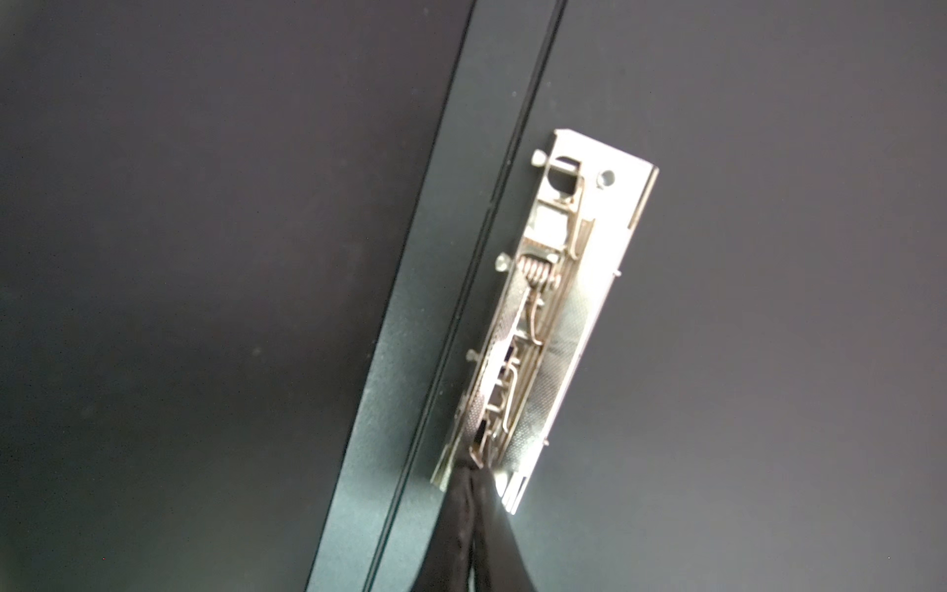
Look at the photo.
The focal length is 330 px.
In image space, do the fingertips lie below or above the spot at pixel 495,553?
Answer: Above
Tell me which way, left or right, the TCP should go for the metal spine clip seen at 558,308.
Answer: Right
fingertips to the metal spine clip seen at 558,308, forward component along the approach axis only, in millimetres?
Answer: 15mm
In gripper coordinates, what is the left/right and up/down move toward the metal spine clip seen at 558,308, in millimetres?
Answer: 24mm right, then 46mm up
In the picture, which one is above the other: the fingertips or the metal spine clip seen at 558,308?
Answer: The metal spine clip seen at 558,308
